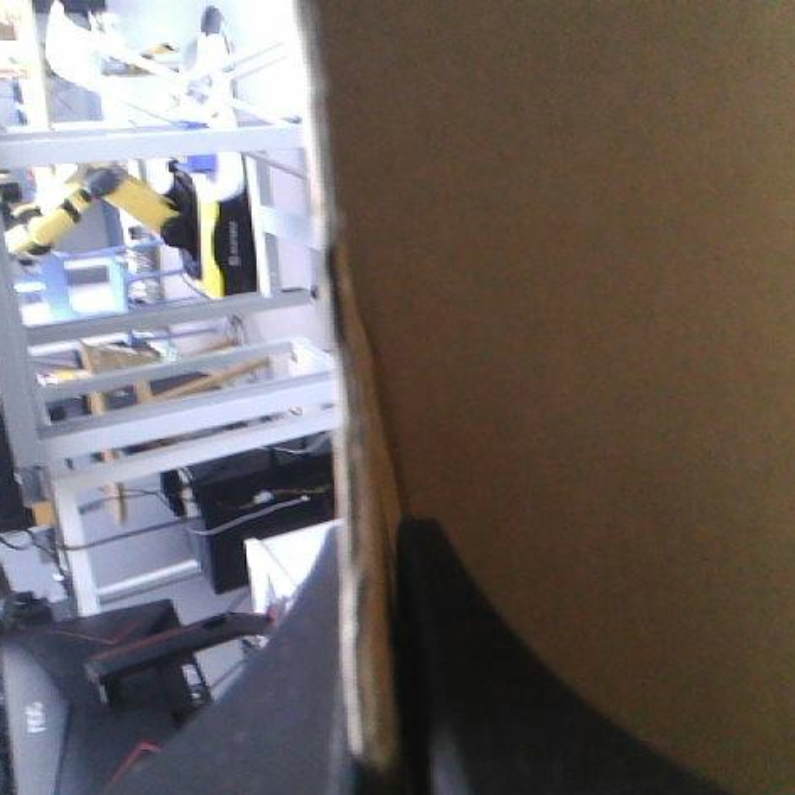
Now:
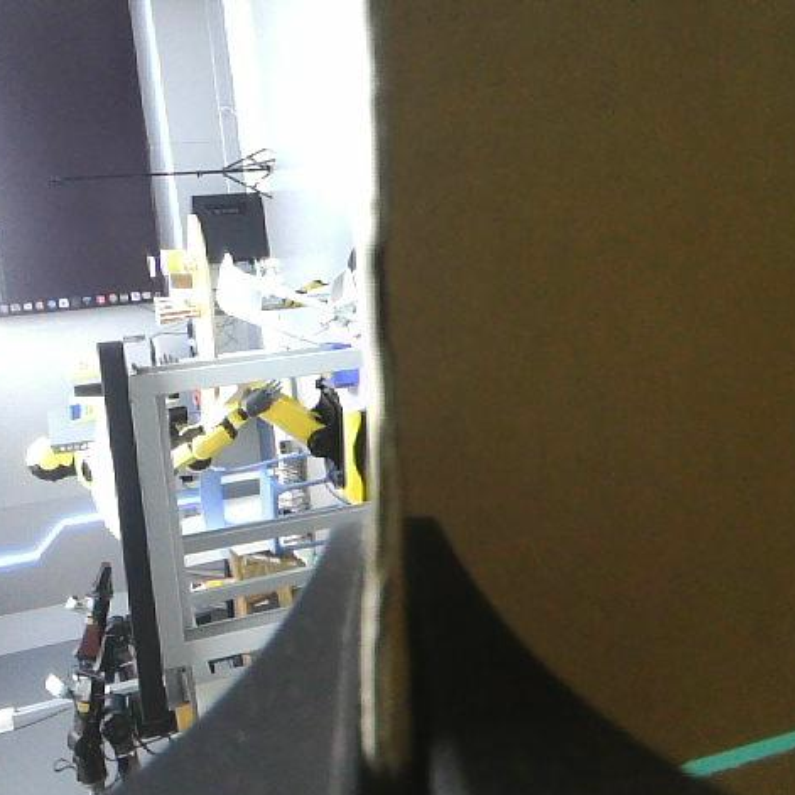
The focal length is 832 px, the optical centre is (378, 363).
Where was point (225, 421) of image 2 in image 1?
[66, 202]
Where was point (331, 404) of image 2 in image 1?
[185, 190]
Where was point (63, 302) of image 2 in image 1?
out of view
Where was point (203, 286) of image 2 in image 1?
[29, 39]
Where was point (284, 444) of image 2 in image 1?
[133, 230]
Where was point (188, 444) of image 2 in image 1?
[24, 226]
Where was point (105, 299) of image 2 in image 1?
out of view
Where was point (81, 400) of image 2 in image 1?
out of view
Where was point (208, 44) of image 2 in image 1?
out of view
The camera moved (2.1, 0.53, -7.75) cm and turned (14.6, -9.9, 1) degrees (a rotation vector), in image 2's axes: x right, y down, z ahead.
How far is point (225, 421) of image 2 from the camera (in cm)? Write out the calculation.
Same point in image 1: (66, 202)
Lens distortion: small
Corrected for the turn = (66, 202) rotated by (-14.6, 9.9, -1) degrees = (225, 423)
Parallax in y = 423 - 421 = 2 px, too small to triangulate
Estimated depth: about 401.9 cm
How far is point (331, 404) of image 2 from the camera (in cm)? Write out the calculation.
Same point in image 1: (185, 190)
Lens distortion: small
Corrected for the turn = (185, 190) rotated by (-14.6, 9.9, -1) degrees = (334, 409)
Parallax in y = 409 - 404 = 5 px, too small to triangulate
Estimated depth: about 365.9 cm
